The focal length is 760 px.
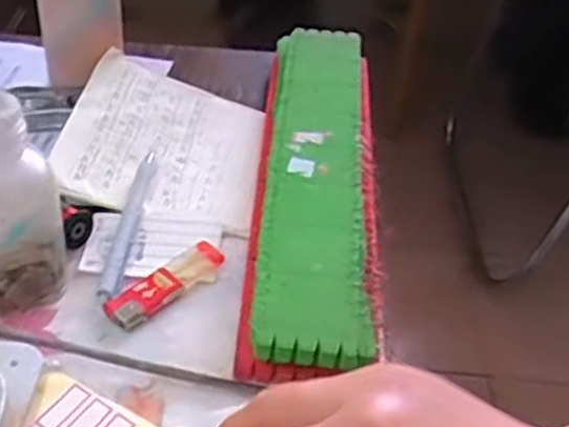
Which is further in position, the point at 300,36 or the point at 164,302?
the point at 300,36

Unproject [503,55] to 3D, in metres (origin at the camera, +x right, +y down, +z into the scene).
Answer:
(0.331, -0.242, 1.209)

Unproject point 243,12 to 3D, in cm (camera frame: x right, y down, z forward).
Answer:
(-10.8, -52.2, 197.2)

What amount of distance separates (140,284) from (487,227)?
1.075m

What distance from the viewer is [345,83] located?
0.584 metres

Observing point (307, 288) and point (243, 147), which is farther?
point (243, 147)

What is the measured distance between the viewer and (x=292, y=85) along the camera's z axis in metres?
0.572

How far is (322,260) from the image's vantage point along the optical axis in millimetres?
441

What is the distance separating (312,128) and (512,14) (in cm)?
69.8

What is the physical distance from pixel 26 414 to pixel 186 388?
86mm

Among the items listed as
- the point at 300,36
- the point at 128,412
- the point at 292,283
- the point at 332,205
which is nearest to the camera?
the point at 128,412

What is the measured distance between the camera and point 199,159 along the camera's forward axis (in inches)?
21.87

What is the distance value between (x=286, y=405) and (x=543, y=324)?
119.3cm

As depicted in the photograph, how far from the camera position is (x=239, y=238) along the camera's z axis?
0.502 m

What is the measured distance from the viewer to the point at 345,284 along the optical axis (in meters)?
0.431

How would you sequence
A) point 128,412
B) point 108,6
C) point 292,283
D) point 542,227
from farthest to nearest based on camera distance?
point 542,227 > point 108,6 > point 292,283 > point 128,412

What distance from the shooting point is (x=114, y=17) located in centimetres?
57.6

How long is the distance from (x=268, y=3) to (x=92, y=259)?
155.6 cm

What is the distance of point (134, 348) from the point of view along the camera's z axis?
424mm

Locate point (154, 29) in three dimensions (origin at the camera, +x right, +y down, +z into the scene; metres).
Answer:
(-0.362, -0.509, 2.078)

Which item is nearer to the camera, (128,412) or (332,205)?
(128,412)

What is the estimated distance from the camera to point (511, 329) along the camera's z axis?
1413 millimetres

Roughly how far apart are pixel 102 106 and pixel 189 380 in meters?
0.240
